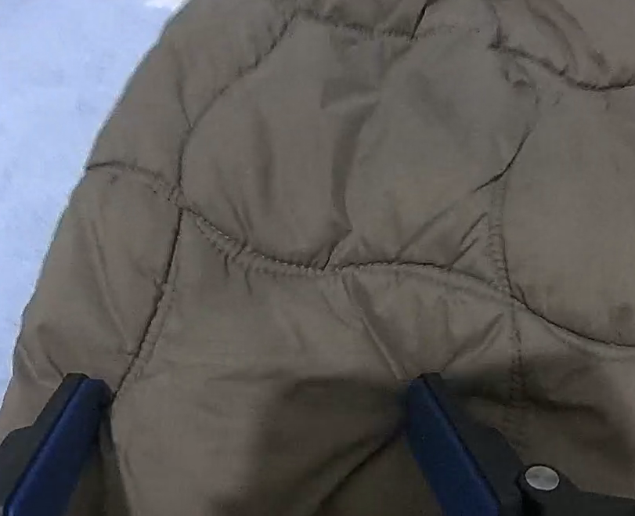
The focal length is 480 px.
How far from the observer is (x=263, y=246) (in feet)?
0.380

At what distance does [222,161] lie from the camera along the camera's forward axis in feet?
0.413

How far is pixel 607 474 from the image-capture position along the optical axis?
9.3 centimetres

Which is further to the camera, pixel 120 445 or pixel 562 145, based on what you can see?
pixel 562 145

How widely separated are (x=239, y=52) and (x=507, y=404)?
0.133 m

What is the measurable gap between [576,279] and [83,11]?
1.388ft

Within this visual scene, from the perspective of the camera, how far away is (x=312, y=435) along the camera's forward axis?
0.322 ft

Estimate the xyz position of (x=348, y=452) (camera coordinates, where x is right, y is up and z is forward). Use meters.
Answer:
(0.007, -0.042, 0.099)

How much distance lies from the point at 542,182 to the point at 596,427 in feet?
0.211

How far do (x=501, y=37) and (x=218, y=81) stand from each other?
0.103 metres

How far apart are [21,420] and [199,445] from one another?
50 mm

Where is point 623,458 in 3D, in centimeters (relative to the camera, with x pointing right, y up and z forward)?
(7.6, -4.8, 9.3)

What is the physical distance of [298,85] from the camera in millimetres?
138

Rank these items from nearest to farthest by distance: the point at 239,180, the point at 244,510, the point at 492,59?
the point at 244,510
the point at 239,180
the point at 492,59

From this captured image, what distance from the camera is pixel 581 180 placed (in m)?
0.120

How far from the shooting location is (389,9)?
160 mm

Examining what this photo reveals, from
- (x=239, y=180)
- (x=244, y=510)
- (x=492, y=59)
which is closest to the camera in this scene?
(x=244, y=510)

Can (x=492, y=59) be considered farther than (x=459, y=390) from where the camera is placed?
Yes

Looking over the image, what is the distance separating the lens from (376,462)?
101 mm

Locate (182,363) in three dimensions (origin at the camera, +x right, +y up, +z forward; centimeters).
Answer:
(-3.0, -2.4, 10.4)

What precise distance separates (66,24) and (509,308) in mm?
400

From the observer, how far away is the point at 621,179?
120mm

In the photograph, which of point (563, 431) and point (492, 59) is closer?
point (563, 431)
